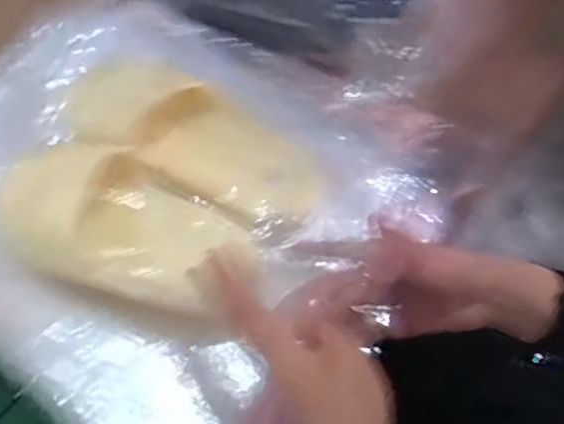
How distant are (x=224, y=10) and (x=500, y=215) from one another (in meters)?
0.423

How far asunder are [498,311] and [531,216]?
36.8cm

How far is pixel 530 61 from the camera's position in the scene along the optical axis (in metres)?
0.669

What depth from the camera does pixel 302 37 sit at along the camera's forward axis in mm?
569

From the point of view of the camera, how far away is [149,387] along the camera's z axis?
453mm

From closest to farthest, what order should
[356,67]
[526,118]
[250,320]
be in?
1. [250,320]
2. [356,67]
3. [526,118]

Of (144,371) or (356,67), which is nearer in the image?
(144,371)

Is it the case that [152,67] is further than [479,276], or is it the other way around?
[152,67]

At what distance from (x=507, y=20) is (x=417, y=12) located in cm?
10.6

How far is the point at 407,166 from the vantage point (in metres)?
0.586

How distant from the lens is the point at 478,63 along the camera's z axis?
0.635 m

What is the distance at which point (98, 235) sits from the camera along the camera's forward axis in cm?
42.0

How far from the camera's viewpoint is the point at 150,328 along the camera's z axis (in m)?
0.468

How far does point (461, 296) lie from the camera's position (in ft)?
1.363

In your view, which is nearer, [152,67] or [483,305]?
[483,305]

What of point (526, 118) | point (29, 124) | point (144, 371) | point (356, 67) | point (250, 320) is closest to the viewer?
point (250, 320)

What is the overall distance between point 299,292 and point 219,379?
0.111 metres

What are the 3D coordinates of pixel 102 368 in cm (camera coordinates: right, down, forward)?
(-13.7, 11.9, 44.7)

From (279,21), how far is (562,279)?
0.339 meters

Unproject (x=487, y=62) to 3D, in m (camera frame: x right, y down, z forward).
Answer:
(0.222, -0.161, 0.644)

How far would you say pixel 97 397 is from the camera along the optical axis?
435 millimetres

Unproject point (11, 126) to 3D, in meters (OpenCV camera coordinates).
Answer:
(-0.251, -0.079, 0.543)

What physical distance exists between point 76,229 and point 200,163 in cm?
11.0
